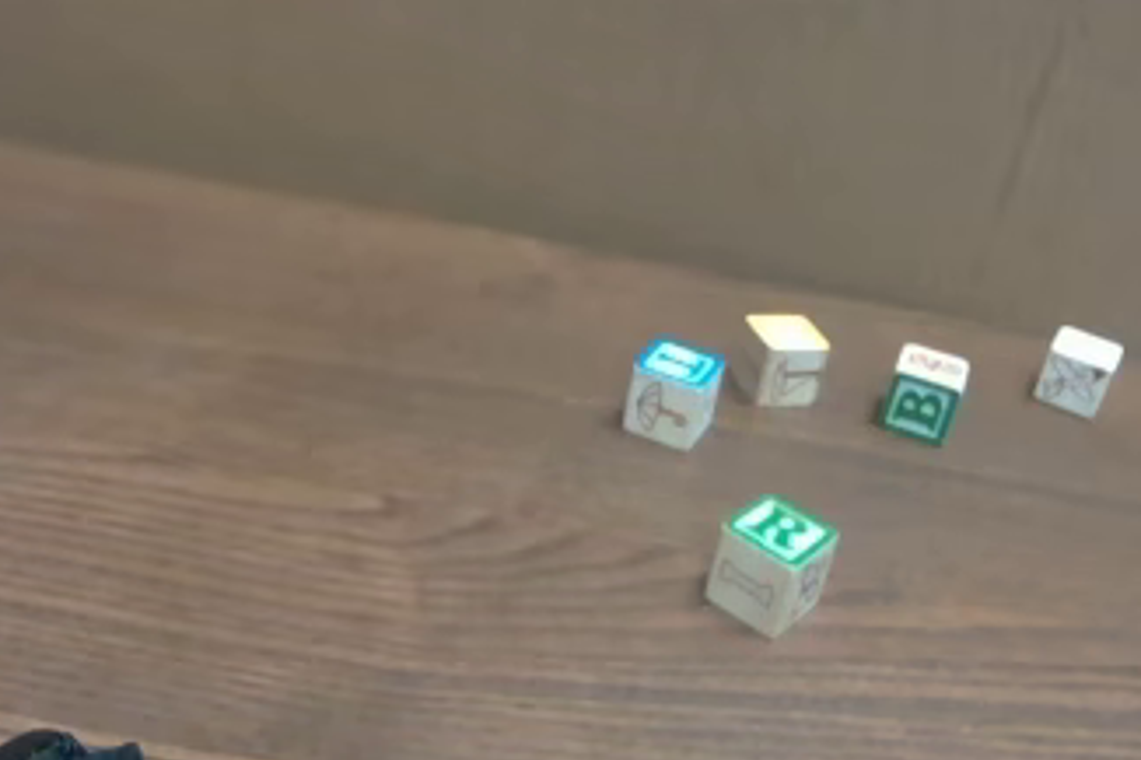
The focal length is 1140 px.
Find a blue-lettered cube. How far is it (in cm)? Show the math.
Position in the image: (673, 372)
Opposite edges: (660, 444), (685, 345)
Span in pixels = √((685 − 660)² + (444 − 345)²) = 102 px
Real span ≈ 4.1 cm
Distance from the camera = focal length × real span ÷ span in pixels = 1140 × 4.1 ÷ 102 = 45.8 cm
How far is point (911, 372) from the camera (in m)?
0.489
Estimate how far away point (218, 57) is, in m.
0.604
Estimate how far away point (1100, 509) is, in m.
0.478
